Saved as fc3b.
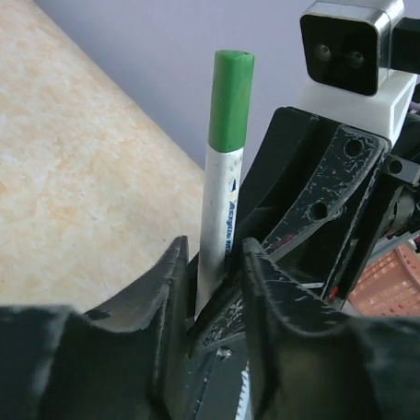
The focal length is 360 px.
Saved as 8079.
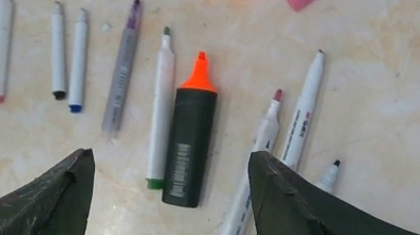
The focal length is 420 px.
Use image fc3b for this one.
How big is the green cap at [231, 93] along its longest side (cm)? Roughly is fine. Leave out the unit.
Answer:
3
